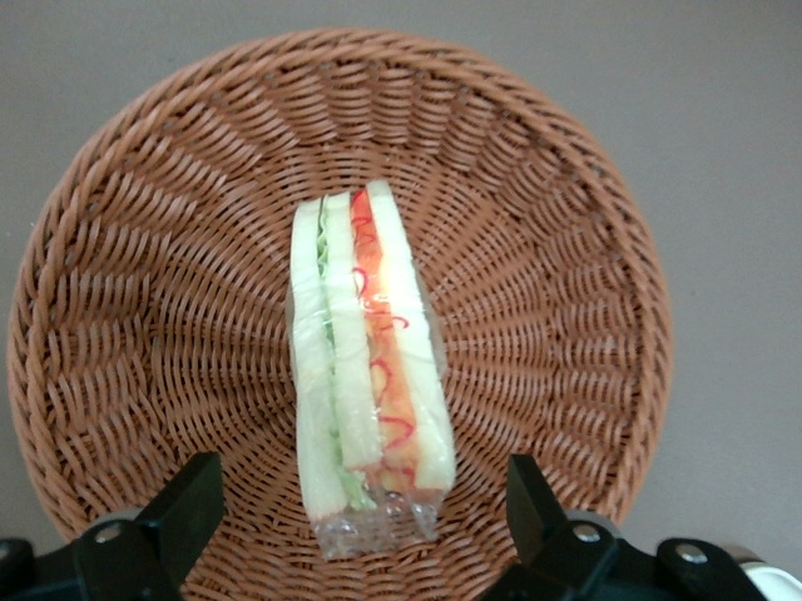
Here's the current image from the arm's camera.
If I want the jaws centered on the sandwich at pixel (365, 376) vertically in the wrist view, how far up or down do I go, in cm? Roughly is fine. If something is missing from the image, reply "skip".
up by 3 cm
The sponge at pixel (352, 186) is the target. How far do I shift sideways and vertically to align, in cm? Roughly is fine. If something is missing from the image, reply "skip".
skip
